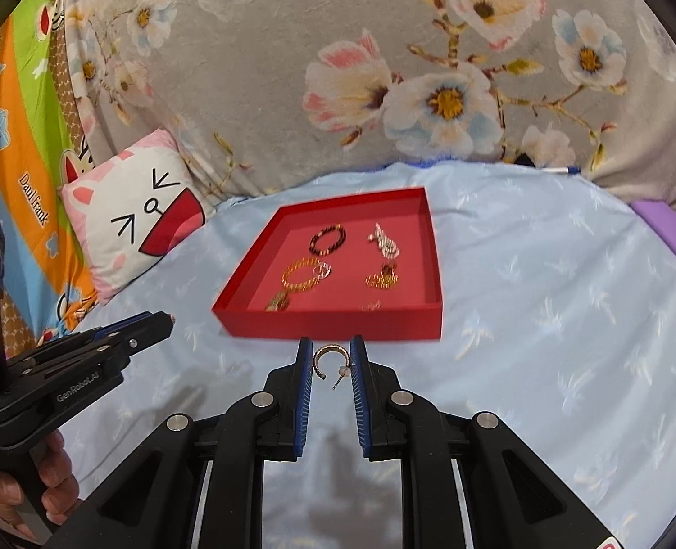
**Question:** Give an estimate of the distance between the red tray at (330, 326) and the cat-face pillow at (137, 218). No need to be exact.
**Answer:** Approx. 53 cm

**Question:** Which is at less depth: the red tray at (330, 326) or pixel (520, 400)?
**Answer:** Pixel (520, 400)

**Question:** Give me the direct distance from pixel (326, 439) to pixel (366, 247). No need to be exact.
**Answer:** Approx. 26 cm

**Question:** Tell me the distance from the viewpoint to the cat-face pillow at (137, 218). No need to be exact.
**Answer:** Approx. 50 cm

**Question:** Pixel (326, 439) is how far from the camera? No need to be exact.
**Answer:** Approx. 20 cm

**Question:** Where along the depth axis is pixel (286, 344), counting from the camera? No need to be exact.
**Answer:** Approx. 29 cm

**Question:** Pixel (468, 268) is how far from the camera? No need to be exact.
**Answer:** Approx. 31 cm

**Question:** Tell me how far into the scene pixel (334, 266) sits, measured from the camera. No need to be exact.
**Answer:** Approx. 38 cm

